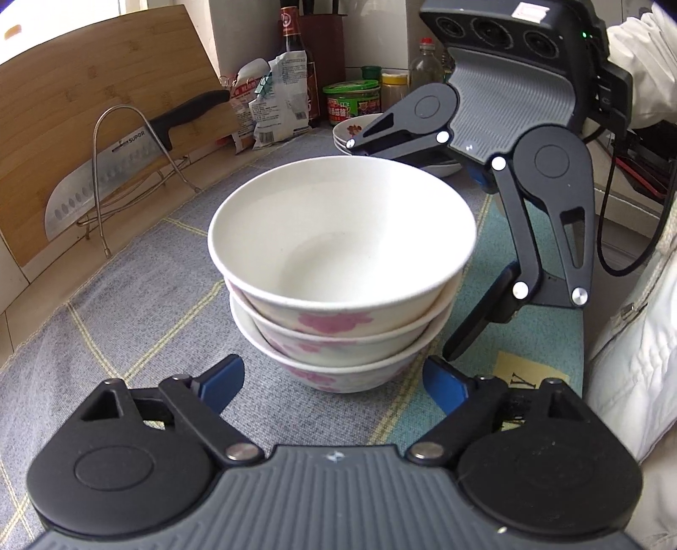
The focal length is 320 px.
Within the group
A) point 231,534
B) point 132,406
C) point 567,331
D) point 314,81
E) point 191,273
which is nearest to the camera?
point 231,534

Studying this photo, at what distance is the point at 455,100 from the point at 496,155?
47 mm

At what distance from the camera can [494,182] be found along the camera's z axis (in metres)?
0.145

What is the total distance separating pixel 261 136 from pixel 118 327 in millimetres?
375

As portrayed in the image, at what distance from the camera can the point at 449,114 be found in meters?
0.154

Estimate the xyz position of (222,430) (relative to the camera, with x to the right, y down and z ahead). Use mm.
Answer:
(-27, 34, 65)

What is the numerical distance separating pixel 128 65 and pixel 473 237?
432 millimetres

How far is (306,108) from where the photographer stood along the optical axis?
0.468 meters

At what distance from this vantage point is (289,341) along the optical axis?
0.361 feet

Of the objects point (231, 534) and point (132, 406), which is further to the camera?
point (132, 406)

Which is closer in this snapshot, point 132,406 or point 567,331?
point 132,406

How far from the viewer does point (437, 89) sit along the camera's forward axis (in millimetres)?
160

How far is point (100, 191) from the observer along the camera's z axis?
26.0 centimetres

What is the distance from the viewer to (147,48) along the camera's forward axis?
0.272m

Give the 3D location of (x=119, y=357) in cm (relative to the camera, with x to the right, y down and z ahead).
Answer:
(-15.5, 5.2, 18.2)

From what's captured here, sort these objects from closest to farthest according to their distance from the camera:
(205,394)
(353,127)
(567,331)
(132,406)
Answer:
(132,406)
(205,394)
(567,331)
(353,127)

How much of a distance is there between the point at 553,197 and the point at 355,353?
10.9 cm

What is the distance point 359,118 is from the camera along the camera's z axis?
39.8 cm

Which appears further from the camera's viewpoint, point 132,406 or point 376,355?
point 376,355

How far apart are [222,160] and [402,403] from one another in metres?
0.445

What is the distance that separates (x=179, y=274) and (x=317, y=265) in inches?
5.61

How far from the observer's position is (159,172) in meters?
0.398

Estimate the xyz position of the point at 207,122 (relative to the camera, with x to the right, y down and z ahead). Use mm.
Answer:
(-172, -217, 357)
